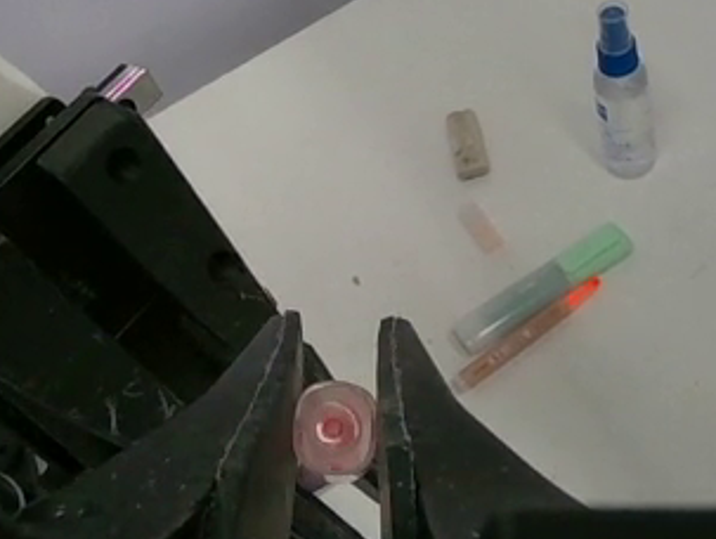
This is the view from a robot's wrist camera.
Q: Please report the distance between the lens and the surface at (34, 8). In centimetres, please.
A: Roughly 70.2 centimetres.
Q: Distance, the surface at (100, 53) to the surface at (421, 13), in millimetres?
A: Just about 263 millimetres.
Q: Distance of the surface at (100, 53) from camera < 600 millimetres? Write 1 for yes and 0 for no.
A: 0
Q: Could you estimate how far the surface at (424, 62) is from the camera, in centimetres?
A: Depth: 70.0 centimetres.
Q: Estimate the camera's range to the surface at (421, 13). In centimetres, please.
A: I'd estimate 73.0 centimetres.
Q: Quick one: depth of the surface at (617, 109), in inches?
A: It's about 21.1 inches away.
